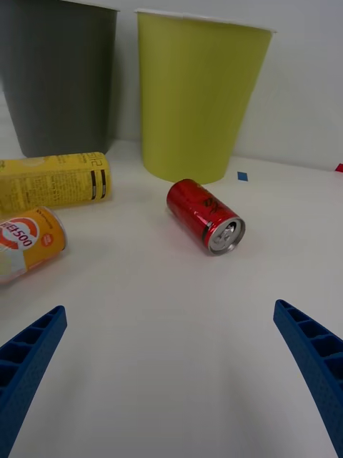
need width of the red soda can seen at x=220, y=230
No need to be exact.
5 cm.
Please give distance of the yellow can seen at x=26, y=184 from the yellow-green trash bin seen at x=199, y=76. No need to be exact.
26 cm.
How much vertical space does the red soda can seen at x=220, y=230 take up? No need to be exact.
5 cm.
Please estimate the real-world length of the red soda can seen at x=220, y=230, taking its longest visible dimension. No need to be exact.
11 cm.
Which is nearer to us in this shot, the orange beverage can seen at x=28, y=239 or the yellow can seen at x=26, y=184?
The orange beverage can.
